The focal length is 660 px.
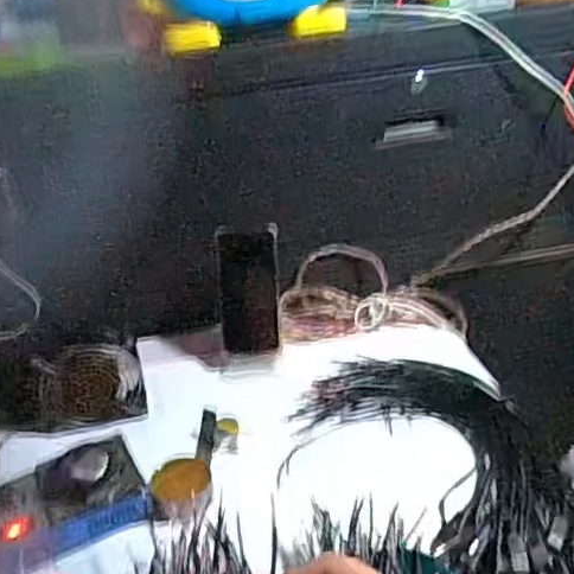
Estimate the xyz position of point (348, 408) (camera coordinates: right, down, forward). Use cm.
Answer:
(7.2, 14.4, 79.2)

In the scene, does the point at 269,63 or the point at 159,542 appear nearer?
the point at 159,542

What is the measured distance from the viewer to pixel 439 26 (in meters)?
0.823

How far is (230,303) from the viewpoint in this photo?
2.879 ft

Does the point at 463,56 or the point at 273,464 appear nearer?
the point at 273,464

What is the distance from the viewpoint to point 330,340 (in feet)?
2.869

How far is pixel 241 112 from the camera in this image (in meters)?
0.853

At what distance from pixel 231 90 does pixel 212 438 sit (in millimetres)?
430

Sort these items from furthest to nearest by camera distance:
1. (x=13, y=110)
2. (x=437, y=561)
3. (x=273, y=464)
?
(x=13, y=110) → (x=273, y=464) → (x=437, y=561)

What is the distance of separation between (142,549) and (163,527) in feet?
0.084

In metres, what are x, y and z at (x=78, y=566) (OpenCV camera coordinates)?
(-0.191, 0.257, 0.601)

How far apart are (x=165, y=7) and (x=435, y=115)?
1.198 ft

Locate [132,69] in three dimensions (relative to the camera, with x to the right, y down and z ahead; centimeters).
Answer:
(-19.4, -27.3, 82.4)

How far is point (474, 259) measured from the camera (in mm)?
977

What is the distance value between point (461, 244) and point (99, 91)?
53.7 centimetres

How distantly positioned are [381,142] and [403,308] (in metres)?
0.226

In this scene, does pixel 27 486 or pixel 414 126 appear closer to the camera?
pixel 27 486

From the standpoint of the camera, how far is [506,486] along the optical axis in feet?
2.121

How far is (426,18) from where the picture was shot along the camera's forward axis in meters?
0.822

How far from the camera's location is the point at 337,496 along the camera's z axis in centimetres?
67.4

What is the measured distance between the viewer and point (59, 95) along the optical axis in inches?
32.23

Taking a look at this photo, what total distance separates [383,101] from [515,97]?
0.165 metres

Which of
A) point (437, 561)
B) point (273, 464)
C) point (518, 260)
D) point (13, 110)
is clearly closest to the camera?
point (437, 561)
